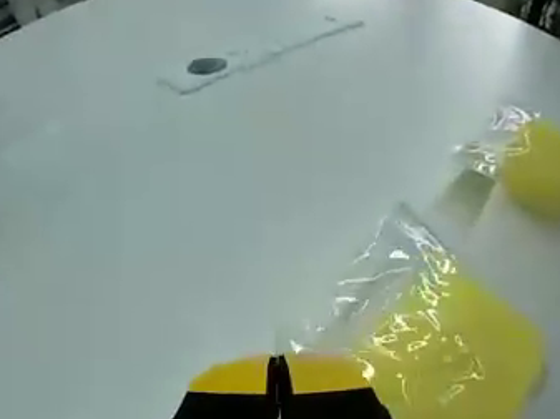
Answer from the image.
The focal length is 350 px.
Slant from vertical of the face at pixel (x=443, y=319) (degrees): 80
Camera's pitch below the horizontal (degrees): 49
